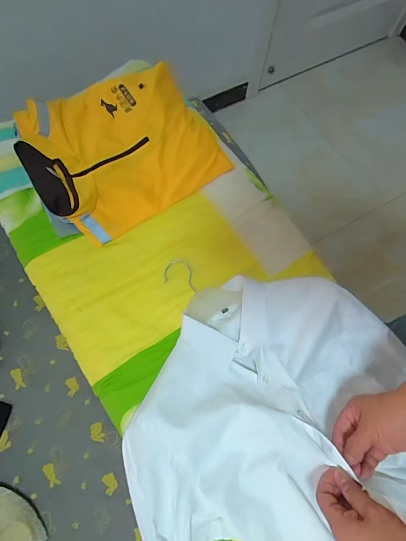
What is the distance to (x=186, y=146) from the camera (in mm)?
665

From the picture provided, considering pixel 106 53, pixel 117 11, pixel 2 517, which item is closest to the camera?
pixel 2 517

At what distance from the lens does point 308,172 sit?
168.5 cm

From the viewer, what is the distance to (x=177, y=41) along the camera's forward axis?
130.8cm

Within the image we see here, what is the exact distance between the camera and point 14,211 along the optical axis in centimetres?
62.9

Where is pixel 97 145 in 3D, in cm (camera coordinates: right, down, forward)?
(-22.4, -26.6, 67.0)

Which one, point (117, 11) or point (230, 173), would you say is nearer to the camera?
point (230, 173)

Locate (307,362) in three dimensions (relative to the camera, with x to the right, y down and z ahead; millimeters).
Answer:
(175, 156, 531)

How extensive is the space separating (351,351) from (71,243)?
54.8 centimetres

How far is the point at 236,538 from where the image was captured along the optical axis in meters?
0.449

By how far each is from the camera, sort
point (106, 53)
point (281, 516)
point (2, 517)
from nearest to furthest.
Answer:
point (281, 516)
point (2, 517)
point (106, 53)

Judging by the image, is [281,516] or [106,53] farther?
[106,53]

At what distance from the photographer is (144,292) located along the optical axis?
59.0 cm

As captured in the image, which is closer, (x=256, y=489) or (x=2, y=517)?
(x=256, y=489)

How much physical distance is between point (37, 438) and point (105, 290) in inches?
11.86

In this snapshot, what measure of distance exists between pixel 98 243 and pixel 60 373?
0.266 metres

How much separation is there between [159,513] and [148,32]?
4.913ft

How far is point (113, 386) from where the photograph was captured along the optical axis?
0.542m

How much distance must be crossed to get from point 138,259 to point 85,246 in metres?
0.108

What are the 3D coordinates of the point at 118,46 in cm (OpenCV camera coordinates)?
(-36.3, -96.6, 136.1)

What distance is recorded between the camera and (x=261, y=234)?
2.044 ft

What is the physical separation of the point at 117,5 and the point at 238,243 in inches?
43.81

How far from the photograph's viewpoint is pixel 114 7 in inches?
45.10
